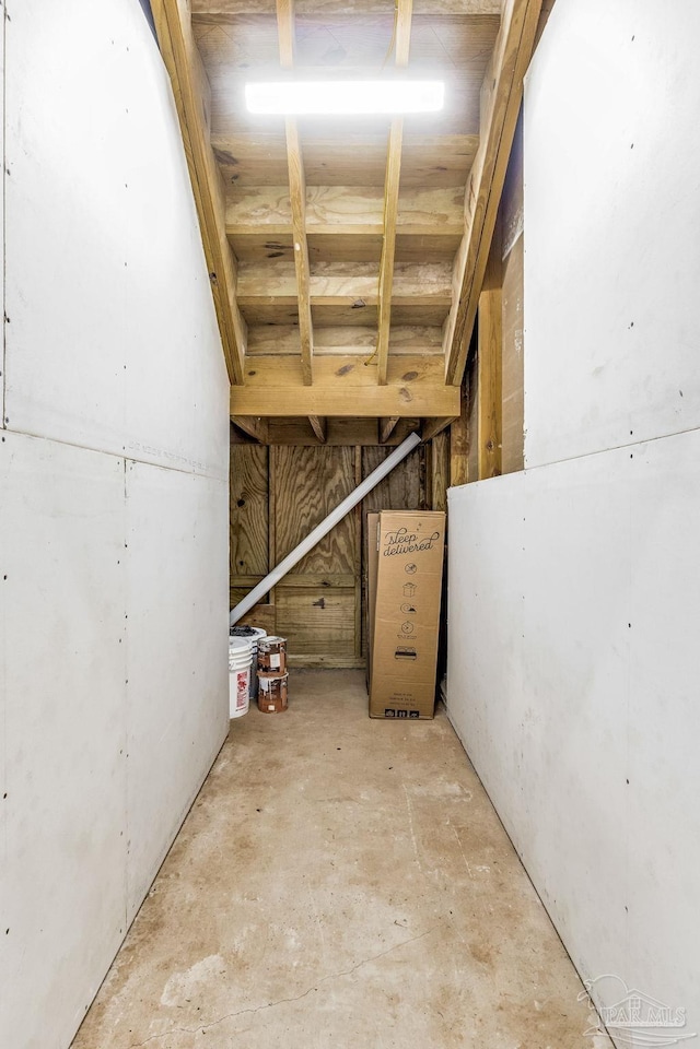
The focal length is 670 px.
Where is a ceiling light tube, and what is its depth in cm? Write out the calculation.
Position in the image: (346, 97)
Edge pixels: (245, 97), (444, 95)
Span in the image = √((444 - 245)² + (97 - 95)²) = 199 px
Real span ≈ 55.6 cm
Depth = focal length · real span / span in the image = 670 · 55.6 / 199 = 187.2 cm
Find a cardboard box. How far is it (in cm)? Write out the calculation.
Position in the image: (405, 613)
Edge pixels: (398, 716), (409, 510)
Span in the image = √((409 - 398)² + (716 - 510)²) = 206 px
Real span ≈ 97.4 cm
Depth = focal length · real span / span in the image = 670 · 97.4 / 206 = 316.8 cm
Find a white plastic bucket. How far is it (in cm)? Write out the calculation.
Position in the image: (240, 675)
Edge pixels: (237, 717), (241, 637)
Span in the image = √((241 - 237)² + (717 - 637)²) = 80 px
Real span ≈ 37.5 cm
Depth = focal length · real span / span in the image = 670 · 37.5 / 80 = 314.1 cm
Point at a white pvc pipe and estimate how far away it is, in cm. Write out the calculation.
Position in the image: (323, 528)
Edge pixels: (229, 620), (417, 434)
Span in the image = √((417 - 229)² + (620 - 434)²) = 264 px
Real span ≈ 153.4 cm
Depth = focal length · real span / span in the image = 670 · 153.4 / 264 = 389.3 cm
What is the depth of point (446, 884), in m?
2.000
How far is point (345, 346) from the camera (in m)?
2.985
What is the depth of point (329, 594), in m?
4.041
